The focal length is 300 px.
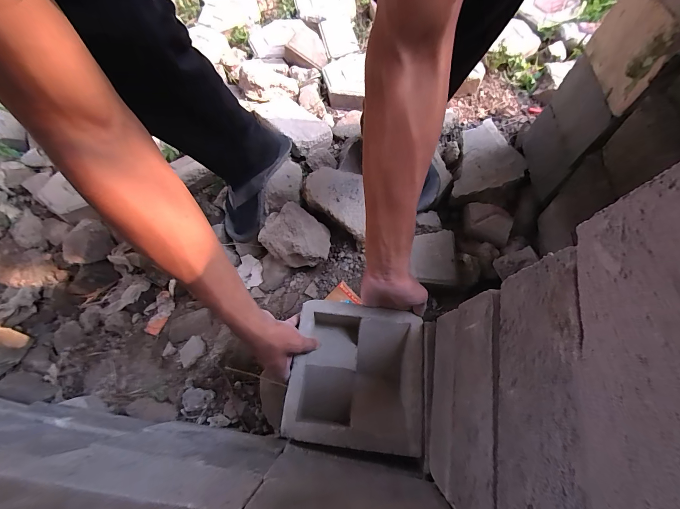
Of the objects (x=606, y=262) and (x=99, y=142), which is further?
(x=99, y=142)

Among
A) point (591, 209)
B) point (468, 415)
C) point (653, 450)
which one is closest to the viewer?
point (653, 450)

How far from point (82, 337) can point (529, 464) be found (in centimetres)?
80.5

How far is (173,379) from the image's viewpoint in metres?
0.568

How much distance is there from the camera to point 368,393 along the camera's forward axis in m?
0.447

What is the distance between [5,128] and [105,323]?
648mm

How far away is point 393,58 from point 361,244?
1.285 feet

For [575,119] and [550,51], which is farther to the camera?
[550,51]

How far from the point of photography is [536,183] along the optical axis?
0.616m

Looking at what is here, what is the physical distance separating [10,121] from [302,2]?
3.092 feet

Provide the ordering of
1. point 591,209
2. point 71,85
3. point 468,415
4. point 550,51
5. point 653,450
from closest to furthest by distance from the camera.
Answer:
point 653,450, point 71,85, point 468,415, point 591,209, point 550,51

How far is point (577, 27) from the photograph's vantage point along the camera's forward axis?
0.884 m

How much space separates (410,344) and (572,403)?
31.6 centimetres

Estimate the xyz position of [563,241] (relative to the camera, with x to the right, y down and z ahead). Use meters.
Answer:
(0.381, -0.022, 0.512)

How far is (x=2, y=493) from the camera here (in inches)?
8.23

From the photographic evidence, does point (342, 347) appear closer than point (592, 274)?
No

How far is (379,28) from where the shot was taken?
0.267 meters

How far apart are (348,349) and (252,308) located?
18.2 cm

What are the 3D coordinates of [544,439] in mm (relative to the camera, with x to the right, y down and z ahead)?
(119, 108, 175)

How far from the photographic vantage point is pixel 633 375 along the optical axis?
4.83 inches

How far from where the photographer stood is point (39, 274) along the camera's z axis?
66.3cm

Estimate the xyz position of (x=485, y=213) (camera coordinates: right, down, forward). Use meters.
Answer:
(0.302, -0.086, 0.622)

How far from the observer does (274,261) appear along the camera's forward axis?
652mm
